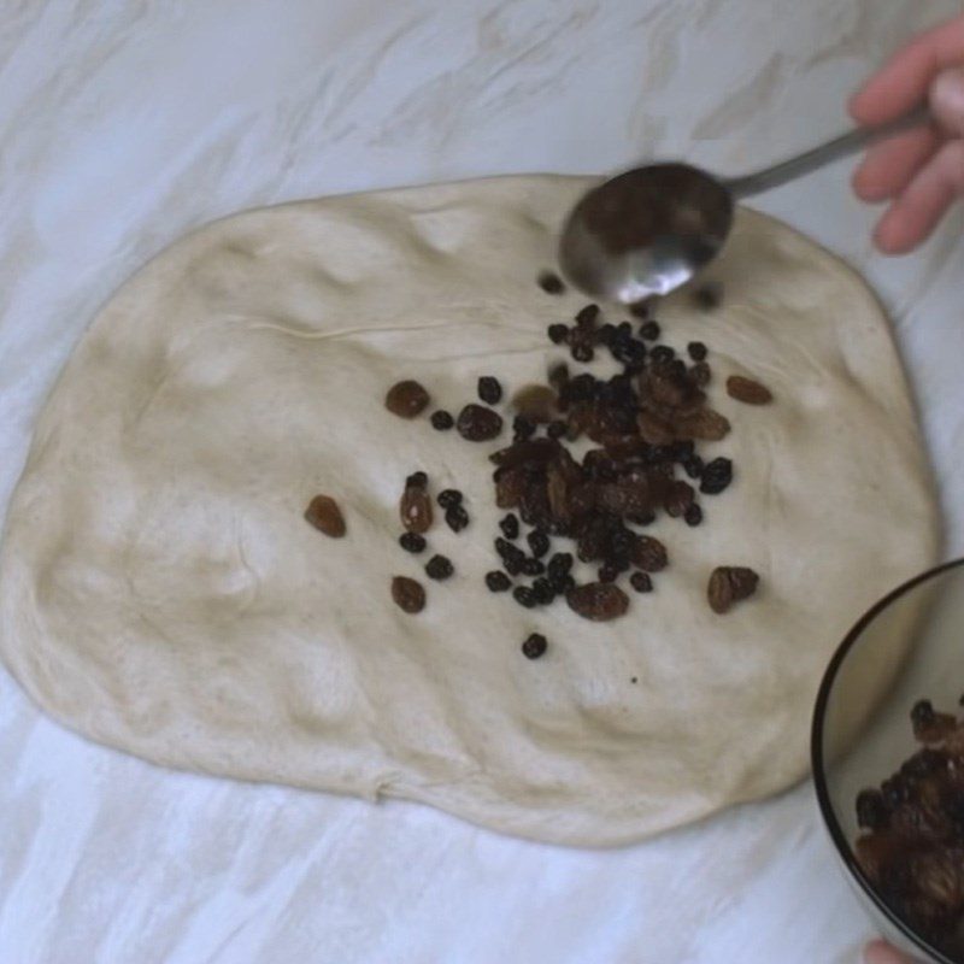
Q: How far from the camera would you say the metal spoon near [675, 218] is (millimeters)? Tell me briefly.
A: I'd say 731 mm.
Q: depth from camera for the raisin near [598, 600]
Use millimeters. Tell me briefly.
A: It's about 694 mm away.
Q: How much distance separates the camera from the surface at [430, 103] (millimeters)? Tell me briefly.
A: 857 mm.
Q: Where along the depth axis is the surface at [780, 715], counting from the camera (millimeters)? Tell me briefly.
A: Looks like 679 mm.
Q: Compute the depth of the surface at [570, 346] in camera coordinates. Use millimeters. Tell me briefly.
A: That's 749 mm.
